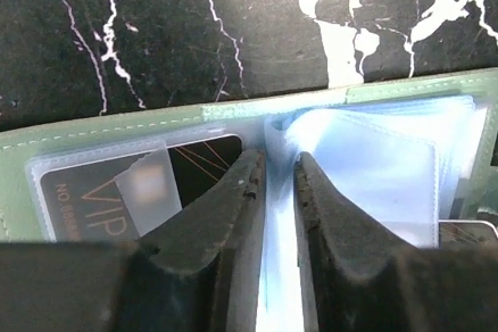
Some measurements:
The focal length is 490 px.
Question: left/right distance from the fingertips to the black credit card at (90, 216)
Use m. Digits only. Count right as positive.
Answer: -0.053

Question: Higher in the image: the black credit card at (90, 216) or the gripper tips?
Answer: the gripper tips

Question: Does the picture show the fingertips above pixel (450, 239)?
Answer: yes

